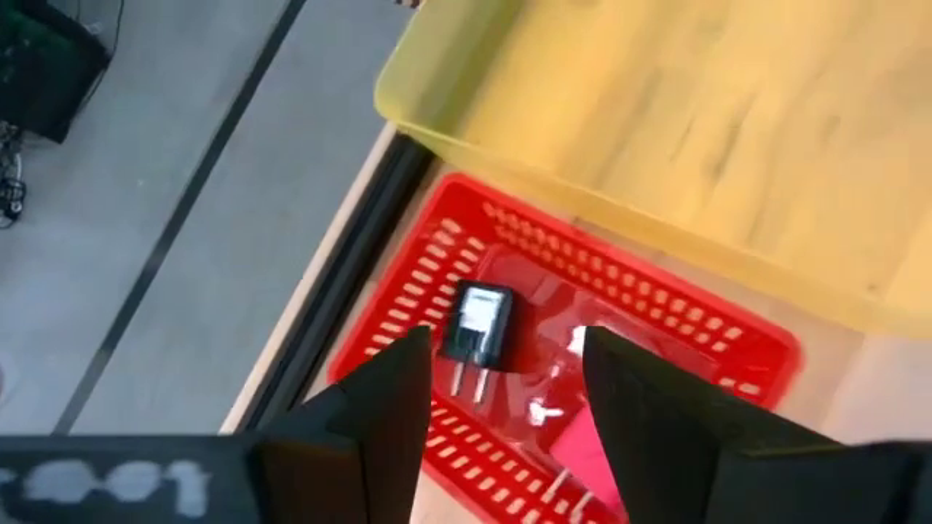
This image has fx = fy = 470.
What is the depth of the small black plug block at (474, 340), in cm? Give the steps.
Real span ≈ 2.9 cm
Endpoints: (444, 335), (505, 347)
Span in pixels = √((505 - 444)² + (347 - 335)²) = 62 px
Distance from the camera = focal length × real span / span in pixels = 470 × 2.9 / 62 = 22.0 cm
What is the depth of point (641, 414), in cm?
7.9
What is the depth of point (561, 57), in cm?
27.0
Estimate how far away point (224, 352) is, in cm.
143.0
